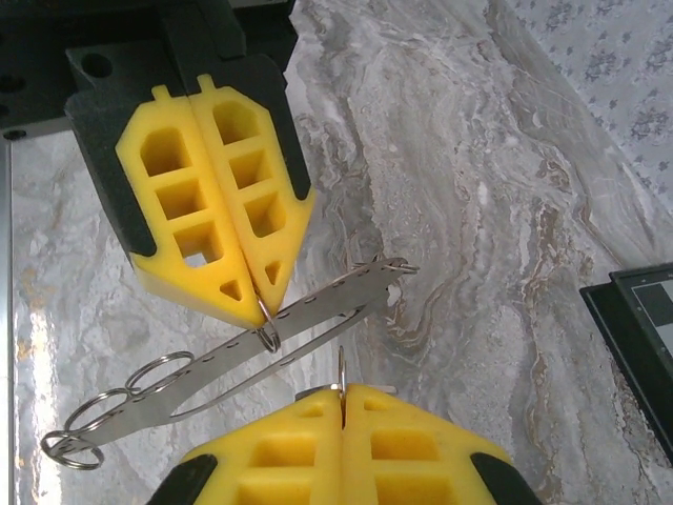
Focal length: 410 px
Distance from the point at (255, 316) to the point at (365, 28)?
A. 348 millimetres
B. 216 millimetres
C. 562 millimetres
C. 562 millimetres

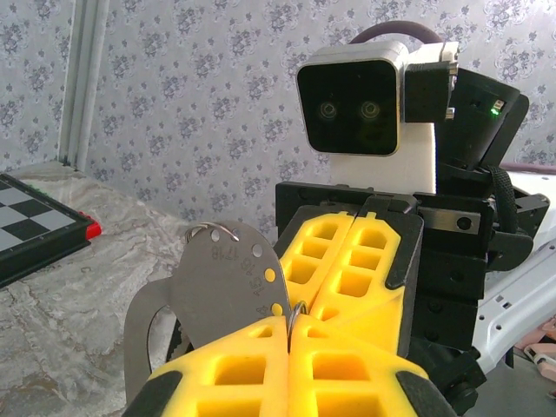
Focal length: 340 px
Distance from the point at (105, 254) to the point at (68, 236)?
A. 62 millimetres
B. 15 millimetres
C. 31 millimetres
A. 62 millimetres

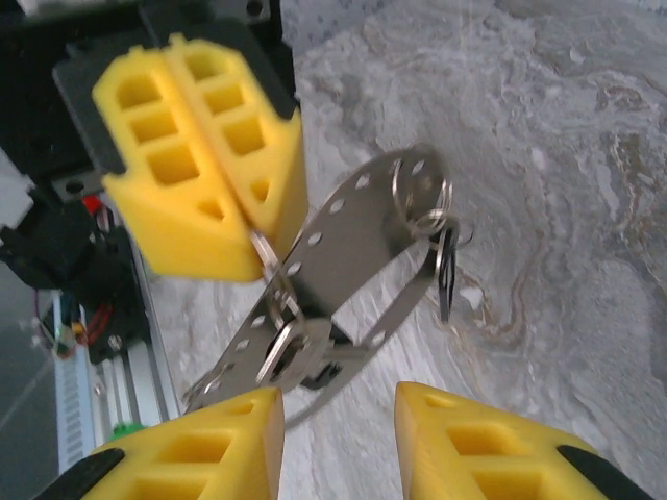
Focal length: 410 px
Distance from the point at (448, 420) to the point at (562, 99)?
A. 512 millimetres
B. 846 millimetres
A. 512 millimetres

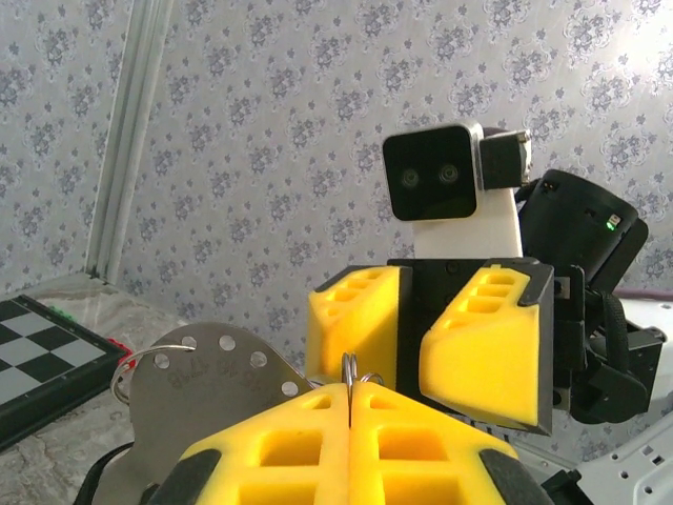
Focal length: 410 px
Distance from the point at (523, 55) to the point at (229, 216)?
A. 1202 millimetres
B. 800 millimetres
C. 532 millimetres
C. 532 millimetres

